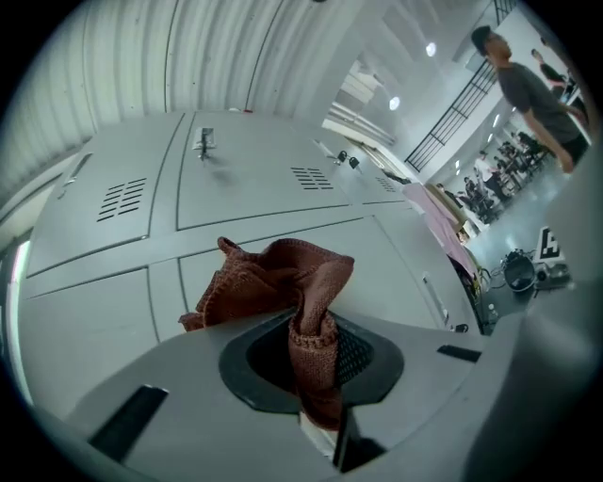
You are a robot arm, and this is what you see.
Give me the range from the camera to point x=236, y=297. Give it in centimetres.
Roughly 8.6 centimetres
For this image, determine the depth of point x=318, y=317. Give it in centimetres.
Roughly 7.7 centimetres
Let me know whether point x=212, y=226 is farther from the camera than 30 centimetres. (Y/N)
N
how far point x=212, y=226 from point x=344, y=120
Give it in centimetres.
Roughly 467.6 centimetres
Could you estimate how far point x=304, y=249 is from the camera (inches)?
Roughly 4.1 inches
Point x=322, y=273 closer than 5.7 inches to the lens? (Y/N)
Y
